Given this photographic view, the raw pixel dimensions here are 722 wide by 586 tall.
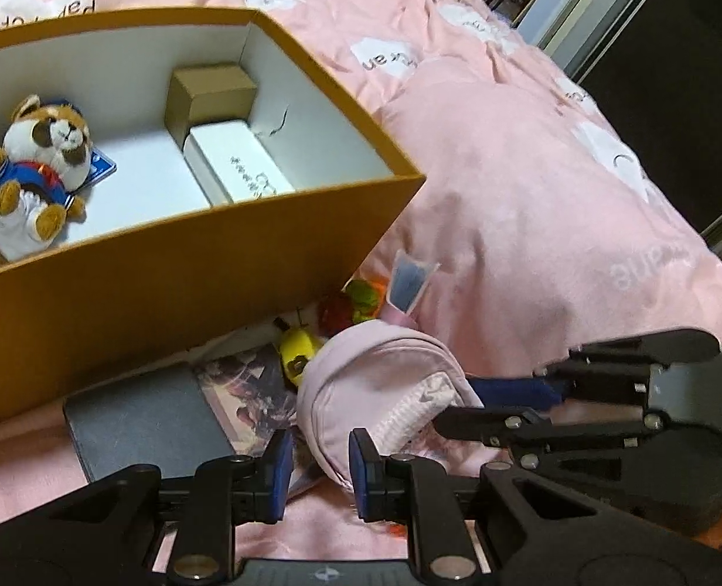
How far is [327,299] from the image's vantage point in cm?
30.7

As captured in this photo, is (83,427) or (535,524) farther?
(83,427)

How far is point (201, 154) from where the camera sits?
0.30 meters

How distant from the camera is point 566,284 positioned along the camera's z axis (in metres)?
0.25

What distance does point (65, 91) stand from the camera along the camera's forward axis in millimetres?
245

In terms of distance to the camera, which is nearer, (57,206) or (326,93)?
(57,206)

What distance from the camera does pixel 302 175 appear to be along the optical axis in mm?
319

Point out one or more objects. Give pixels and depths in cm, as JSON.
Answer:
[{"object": "white box", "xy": [240, 170], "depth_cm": 30.2}, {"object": "grey flat case", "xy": [143, 424], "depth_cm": 18.8}, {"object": "pink duvet", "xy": [529, 191], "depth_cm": 27.1}, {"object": "orange box", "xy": [102, 319], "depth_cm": 16.6}, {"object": "pale pink pouch", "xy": [372, 371], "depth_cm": 20.2}, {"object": "small brown box", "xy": [210, 93], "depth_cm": 29.7}]

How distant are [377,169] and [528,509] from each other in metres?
0.23

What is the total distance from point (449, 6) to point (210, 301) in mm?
829

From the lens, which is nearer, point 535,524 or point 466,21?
point 535,524

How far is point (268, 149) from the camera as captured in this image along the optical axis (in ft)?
1.11

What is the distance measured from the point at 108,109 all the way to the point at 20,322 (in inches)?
9.28

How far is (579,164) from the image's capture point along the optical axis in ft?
0.93

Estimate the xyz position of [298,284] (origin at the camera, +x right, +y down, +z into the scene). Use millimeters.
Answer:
(-38, -5, 268)

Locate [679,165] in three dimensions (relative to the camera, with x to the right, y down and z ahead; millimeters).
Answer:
(1340, -566, 1420)

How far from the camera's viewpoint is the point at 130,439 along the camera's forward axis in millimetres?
180

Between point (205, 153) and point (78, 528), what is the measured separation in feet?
0.96
